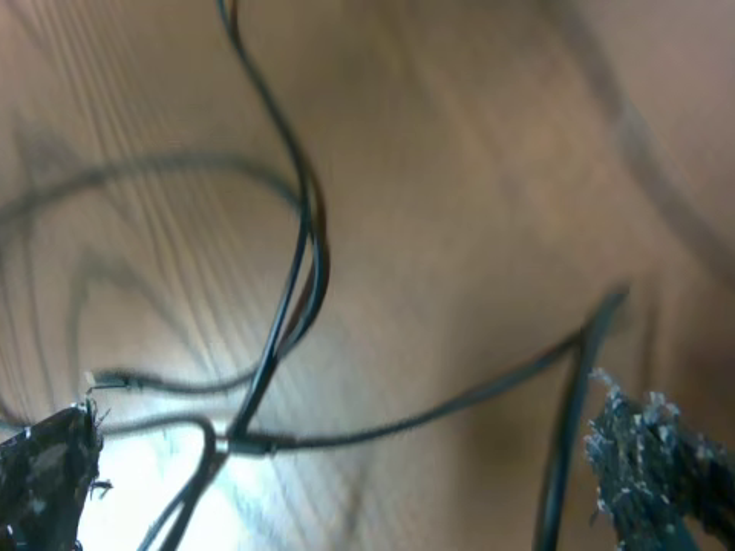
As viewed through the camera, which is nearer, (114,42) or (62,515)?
(62,515)

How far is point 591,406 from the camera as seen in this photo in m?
0.239

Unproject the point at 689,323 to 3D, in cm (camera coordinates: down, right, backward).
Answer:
(2.3, 15.3, -24.8)

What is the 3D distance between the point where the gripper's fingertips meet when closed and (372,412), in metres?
0.152

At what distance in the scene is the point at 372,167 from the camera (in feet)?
0.922

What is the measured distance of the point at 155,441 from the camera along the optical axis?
9.61 inches

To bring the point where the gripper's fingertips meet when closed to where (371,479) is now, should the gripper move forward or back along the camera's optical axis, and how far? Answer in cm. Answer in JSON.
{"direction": "forward", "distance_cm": 14.0}

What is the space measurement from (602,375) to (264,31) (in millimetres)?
280

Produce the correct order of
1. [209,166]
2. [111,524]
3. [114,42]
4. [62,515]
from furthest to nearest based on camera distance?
[114,42] > [209,166] > [111,524] > [62,515]

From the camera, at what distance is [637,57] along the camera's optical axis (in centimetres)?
29.1

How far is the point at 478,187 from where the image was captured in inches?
10.79

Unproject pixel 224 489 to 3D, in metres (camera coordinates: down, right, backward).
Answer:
(0.104, -0.070, -0.236)

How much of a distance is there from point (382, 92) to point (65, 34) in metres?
0.226

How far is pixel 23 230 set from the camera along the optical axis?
28.3 centimetres

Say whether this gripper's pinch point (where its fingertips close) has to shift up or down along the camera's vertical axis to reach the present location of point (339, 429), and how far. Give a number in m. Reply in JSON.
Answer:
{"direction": "down", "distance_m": 0.041}

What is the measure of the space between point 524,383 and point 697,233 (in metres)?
0.117

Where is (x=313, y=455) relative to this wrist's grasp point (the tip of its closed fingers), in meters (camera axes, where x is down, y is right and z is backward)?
(0.053, -0.019, -0.144)

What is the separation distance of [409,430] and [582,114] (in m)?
0.196

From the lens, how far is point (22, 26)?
32.9 cm

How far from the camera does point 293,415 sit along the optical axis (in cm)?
24.5

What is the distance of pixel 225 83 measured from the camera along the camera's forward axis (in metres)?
0.304

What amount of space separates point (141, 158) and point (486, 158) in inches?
7.99

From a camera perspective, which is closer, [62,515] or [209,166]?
[62,515]

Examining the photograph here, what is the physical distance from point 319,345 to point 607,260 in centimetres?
15.1

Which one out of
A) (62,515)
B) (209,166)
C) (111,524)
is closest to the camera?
(62,515)

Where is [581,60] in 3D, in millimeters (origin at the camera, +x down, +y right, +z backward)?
(-124, 122, -293)

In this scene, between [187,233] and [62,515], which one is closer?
[62,515]
